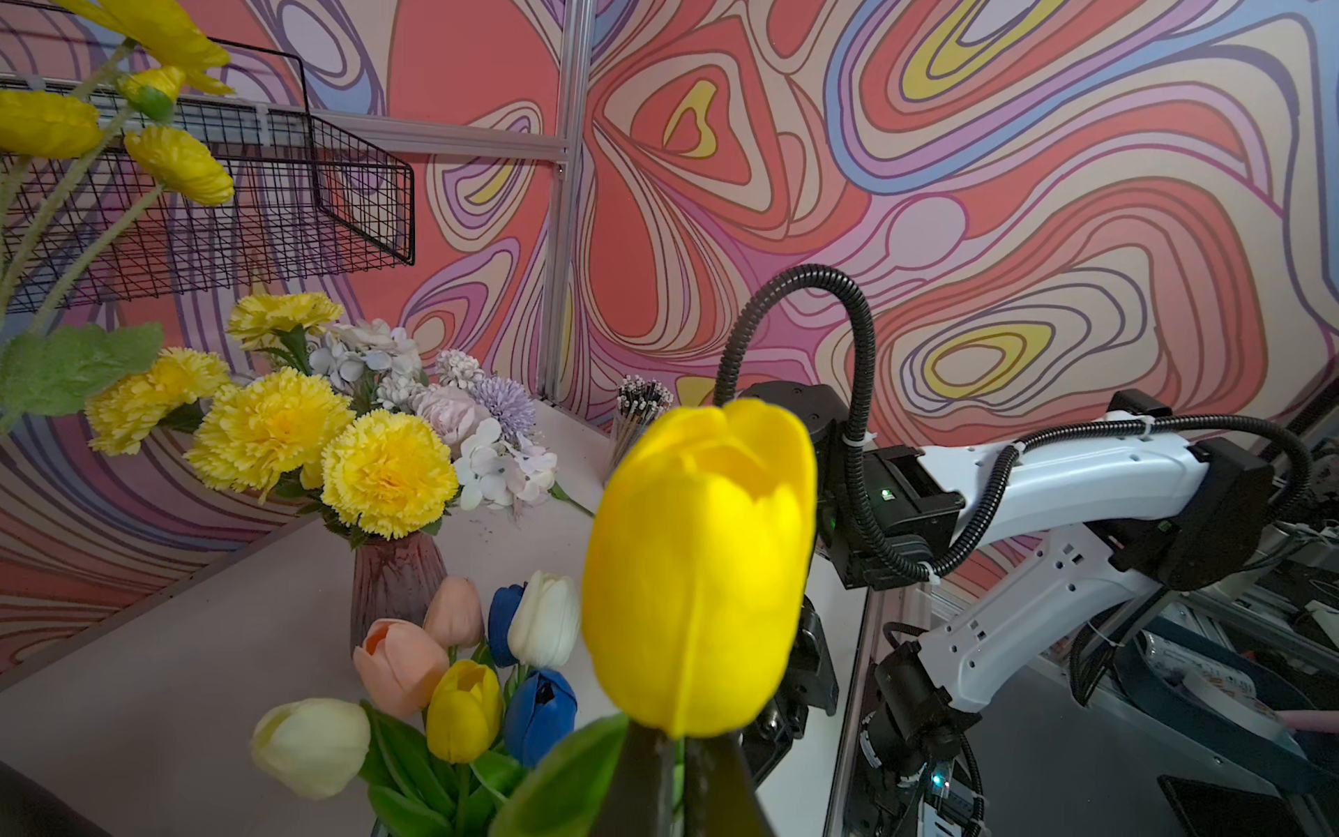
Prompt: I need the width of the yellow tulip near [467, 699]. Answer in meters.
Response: 0.033 m

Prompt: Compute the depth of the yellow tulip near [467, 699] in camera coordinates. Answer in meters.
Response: 0.202 m

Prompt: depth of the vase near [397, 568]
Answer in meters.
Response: 0.421 m

